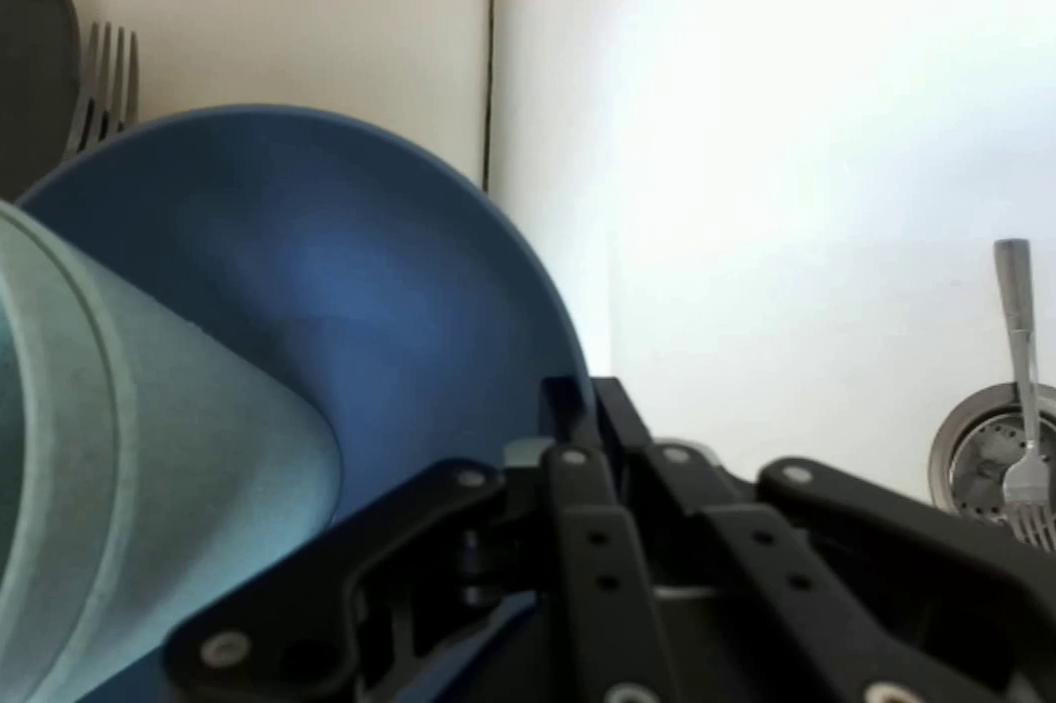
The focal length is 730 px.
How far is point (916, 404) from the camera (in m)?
0.44
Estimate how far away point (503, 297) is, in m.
0.19
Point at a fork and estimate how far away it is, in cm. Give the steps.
Pixel: (105, 111)
Edges: (79, 89), (137, 100)
Apparent size = √((137 - 79)² + (100 - 89)²) = 59 px
True size ≈ 2.2 cm
Distance = focal length × true size / apparent size = 730 × 2.2 / 59 = 27.2 cm
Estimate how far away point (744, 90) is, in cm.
43.8
